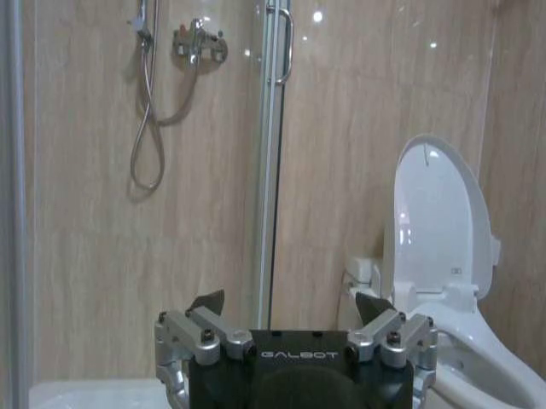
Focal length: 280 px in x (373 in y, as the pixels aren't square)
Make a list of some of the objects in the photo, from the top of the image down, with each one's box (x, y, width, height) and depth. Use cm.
metal shower hose: [131, 0, 68, 193]; 104.0 cm
chrome door handle: [266, 5, 28, 80]; 75.9 cm
white toilet: [338, 135, 208, 274]; 102.4 cm

